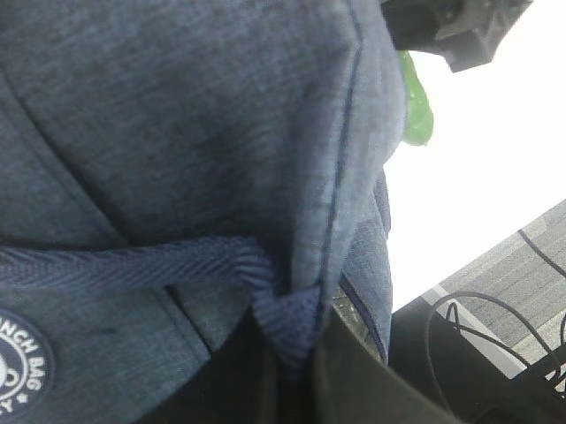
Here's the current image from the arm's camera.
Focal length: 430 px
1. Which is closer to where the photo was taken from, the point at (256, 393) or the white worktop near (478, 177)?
the point at (256, 393)
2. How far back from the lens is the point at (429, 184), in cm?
roughly 34.2 centimetres
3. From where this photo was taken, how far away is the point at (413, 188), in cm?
roughly 33.8 centimetres
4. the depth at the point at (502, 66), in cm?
roughly 35.2 centimetres
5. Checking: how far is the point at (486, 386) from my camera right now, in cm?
roughly 54.2 centimetres
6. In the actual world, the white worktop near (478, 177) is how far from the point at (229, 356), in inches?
roughly 12.7 inches
